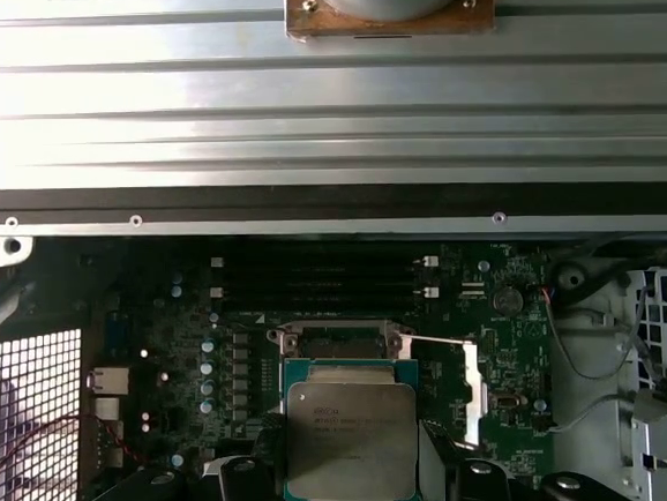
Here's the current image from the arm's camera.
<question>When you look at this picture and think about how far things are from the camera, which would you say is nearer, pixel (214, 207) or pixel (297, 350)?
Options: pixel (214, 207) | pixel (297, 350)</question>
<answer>pixel (214, 207)</answer>
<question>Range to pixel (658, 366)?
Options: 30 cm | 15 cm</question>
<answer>30 cm</answer>
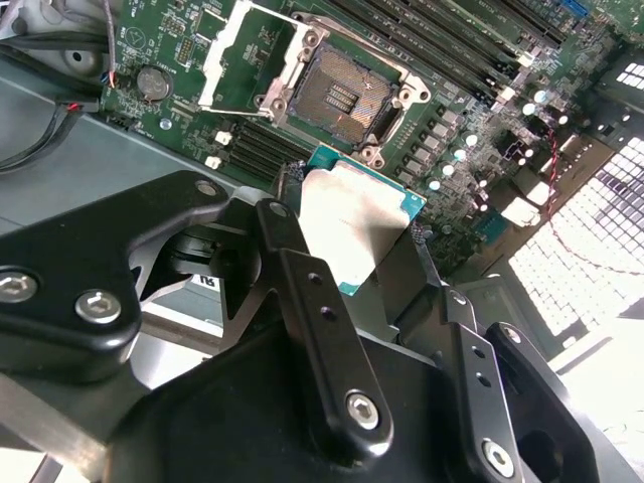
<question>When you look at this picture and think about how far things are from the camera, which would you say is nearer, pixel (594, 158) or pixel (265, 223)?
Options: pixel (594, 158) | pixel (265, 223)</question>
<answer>pixel (265, 223)</answer>
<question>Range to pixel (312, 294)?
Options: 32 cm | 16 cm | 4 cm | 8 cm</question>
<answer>8 cm</answer>
